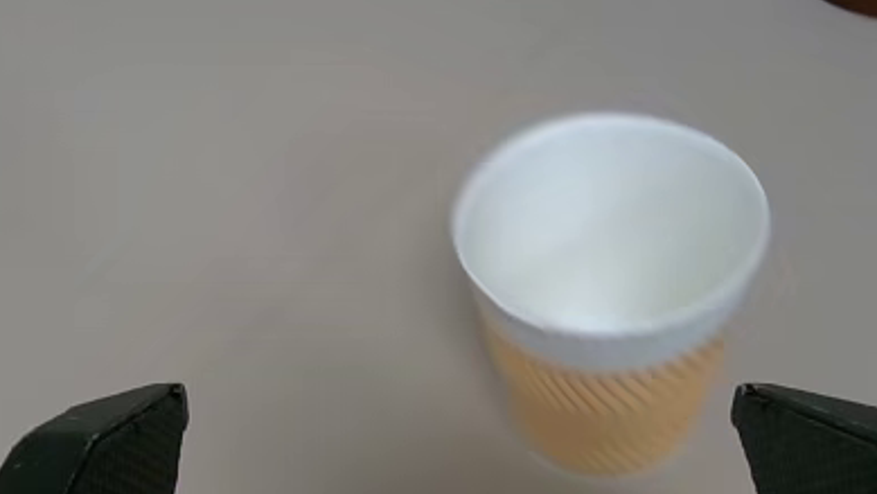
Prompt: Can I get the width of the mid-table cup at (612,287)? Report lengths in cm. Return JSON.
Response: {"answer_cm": 7.0}

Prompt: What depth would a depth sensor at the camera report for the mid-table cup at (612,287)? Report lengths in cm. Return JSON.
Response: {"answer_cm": 23.8}

